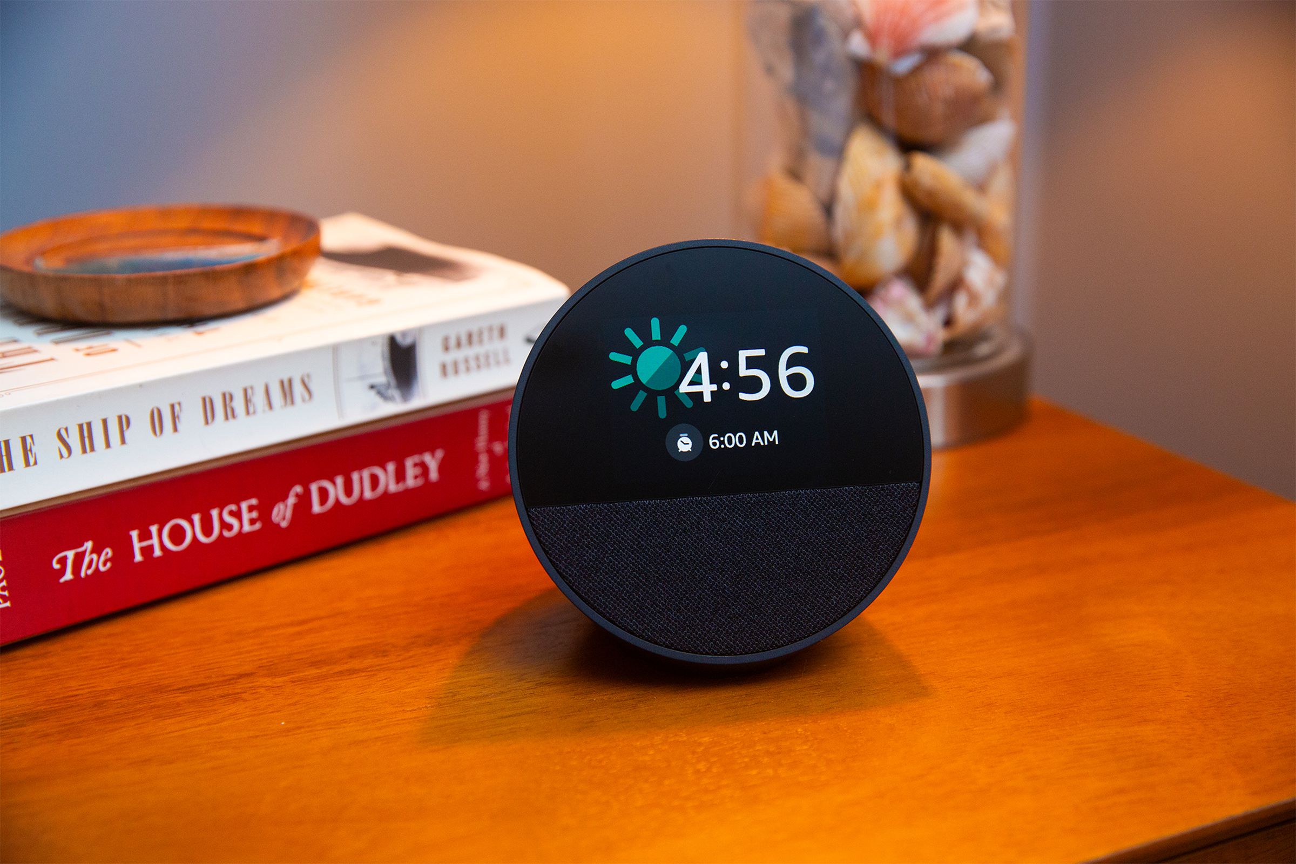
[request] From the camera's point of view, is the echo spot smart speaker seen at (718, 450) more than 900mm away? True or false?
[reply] false
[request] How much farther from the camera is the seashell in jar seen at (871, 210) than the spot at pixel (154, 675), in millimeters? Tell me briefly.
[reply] Around 109mm, I think.
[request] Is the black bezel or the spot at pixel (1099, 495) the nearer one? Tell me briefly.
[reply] The black bezel is the nearer one.
